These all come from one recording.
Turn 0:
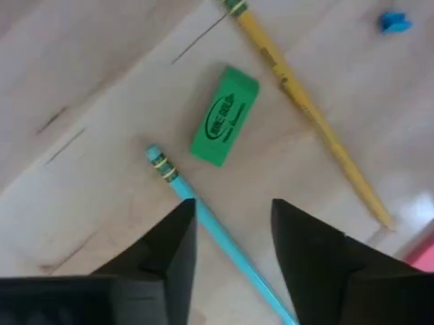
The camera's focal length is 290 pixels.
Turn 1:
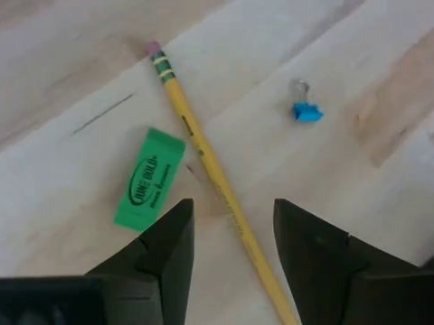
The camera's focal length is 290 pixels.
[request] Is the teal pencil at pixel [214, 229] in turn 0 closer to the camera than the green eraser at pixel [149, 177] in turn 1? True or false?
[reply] false
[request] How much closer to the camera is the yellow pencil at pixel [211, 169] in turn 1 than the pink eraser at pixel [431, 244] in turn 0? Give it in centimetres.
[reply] 5.4 cm
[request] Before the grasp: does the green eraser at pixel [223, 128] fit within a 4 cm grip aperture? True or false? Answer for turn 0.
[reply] true
